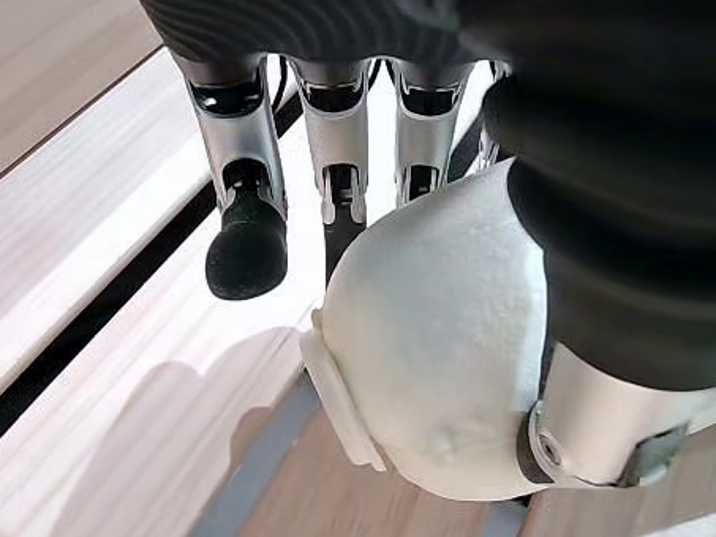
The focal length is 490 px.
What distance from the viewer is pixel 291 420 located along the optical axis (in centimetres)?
17.8

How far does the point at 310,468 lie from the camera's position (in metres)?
0.17

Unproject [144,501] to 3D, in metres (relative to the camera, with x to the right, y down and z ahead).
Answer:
(-0.069, 0.076, 0.159)

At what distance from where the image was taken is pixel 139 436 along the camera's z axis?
0.17m

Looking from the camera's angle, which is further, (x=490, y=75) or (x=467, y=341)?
(x=490, y=75)

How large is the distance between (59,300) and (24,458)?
59mm

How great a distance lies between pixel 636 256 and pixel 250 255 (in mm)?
80

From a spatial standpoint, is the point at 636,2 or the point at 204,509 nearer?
the point at 636,2

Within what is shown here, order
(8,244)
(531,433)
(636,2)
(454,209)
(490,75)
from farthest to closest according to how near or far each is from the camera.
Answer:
1. (490,75)
2. (8,244)
3. (454,209)
4. (531,433)
5. (636,2)

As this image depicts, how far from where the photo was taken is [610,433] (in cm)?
7.9

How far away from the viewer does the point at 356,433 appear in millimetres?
116

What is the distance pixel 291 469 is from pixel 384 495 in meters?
0.03

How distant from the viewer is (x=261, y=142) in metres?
0.13

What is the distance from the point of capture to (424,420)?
0.349 feet

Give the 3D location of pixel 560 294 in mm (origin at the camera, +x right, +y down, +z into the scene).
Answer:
(30, 4, 72)

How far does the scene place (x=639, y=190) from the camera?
5.4cm

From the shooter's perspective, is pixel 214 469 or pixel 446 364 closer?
pixel 446 364

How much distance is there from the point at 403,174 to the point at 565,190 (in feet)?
0.31

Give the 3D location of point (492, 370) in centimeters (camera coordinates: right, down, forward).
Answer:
(2.9, 2.2, 10.3)

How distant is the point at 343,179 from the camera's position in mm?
155

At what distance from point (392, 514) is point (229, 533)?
0.178 feet

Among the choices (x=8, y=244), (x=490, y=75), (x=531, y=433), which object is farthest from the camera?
(x=490, y=75)

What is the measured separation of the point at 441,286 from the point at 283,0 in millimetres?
63
